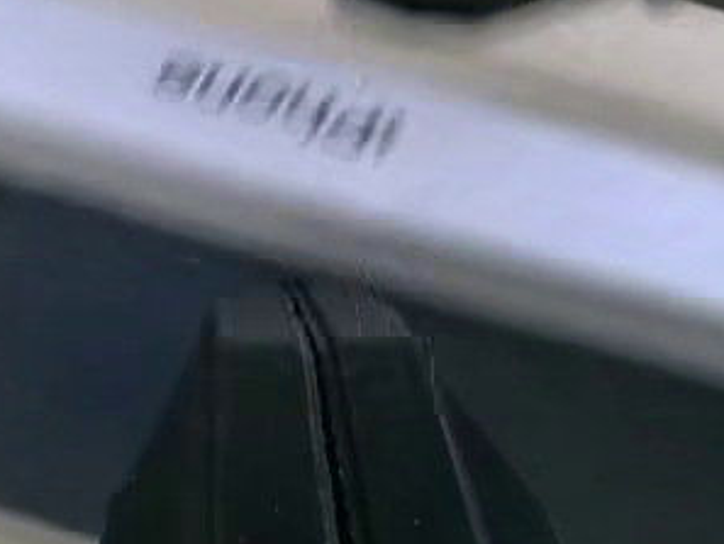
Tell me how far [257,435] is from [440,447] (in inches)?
0.52

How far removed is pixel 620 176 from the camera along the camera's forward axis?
112mm

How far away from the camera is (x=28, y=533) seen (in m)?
0.16

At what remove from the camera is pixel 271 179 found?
0.10 meters

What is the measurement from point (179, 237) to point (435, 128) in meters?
0.03

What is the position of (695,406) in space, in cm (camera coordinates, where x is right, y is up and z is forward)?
(3.5, -1.4, 11.0)

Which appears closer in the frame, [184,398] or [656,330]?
[184,398]

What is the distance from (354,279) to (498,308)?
0.050 ft

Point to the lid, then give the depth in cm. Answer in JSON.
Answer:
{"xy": [225, 196], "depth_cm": 10.1}

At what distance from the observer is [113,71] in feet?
0.34

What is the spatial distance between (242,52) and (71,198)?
1.06 inches

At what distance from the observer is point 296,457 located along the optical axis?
0.07m

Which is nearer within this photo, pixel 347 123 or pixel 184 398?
pixel 184 398

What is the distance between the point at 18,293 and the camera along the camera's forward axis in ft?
0.38

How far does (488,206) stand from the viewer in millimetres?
104

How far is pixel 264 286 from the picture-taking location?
0.11m

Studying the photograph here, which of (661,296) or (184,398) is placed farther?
(661,296)

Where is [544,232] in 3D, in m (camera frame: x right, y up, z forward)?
(0.018, 0.004, 0.103)
